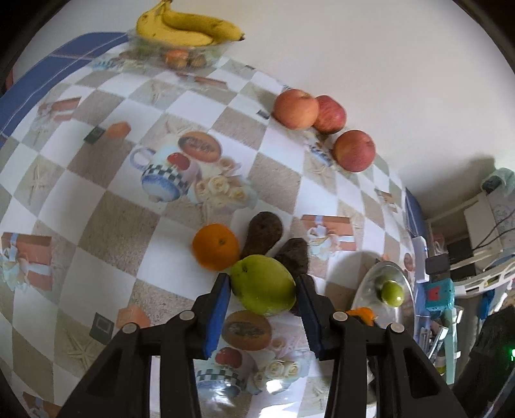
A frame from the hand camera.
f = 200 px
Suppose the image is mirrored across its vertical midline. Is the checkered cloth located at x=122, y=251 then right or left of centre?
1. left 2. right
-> 2.
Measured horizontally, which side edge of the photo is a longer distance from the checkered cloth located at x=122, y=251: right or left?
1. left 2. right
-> 2.
